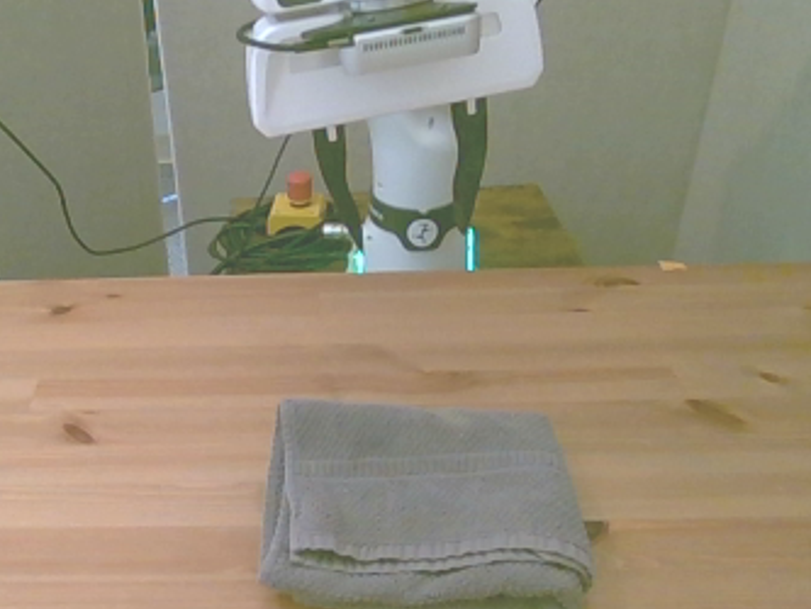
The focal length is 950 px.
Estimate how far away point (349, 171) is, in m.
0.658
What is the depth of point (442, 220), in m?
0.682
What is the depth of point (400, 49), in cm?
61.9
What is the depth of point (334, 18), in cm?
59.6
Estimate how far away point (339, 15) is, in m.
0.596
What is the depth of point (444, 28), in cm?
61.8
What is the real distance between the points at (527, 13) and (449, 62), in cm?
5.8
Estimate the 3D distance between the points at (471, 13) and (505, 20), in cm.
2.3
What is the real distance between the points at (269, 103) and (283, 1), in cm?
6.7
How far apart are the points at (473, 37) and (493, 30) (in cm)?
1.3
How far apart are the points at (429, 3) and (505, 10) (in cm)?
5.1
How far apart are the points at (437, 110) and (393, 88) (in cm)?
3.8
